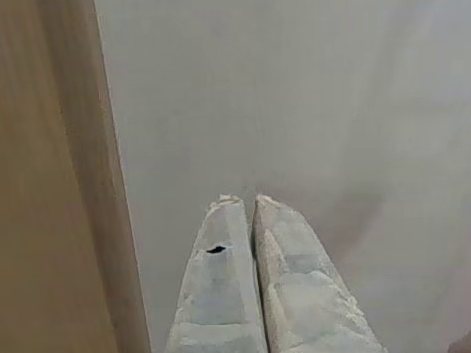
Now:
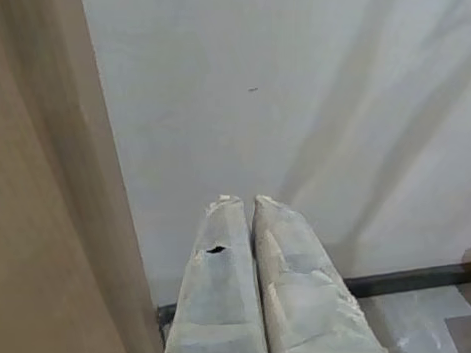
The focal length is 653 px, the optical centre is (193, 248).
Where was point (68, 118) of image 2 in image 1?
[95, 166]
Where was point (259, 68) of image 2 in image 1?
[246, 165]
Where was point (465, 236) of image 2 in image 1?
[445, 330]
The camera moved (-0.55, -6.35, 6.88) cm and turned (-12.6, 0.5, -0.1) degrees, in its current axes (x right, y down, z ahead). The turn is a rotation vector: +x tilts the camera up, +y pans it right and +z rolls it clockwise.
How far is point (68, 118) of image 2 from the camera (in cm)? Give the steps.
Match in image 1: (95, 166)
Lens distortion: small
Corrected for the turn = (95, 166) rotated by (12.6, -0.5, 0.1) degrees = (84, 13)
Parallax in y = 13 - 118 = -105 px
Pixels from centre = 13 - 248 = -235 px
Depth = (focal length * move down - pixels from centre * move ahead) / parallax = (653 * (-6.35) - (-235) * 6.88) / (-105) = (-4146.55 - (-1616.8)) / (-105) = -2529.75 / (-105) = 24.1 cm
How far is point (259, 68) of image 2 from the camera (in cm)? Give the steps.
Match in image 1: (246, 165)
Lens distortion: small
Corrected for the turn = (246, 165) rotated by (12.6, -0.5, 0.1) degrees = (243, 13)
Parallax in y = 13 - 68 = -55 px
Pixels from centre = 13 - 248 = -235 px
Depth = (focal length * move down - pixels from centre * move ahead) / parallax = (653 * (-6.35) - (-235) * 6.88) / (-55) = (-4146.55 - (-1616.8)) / (-55) = -2529.75 / (-55) = 46.0 cm
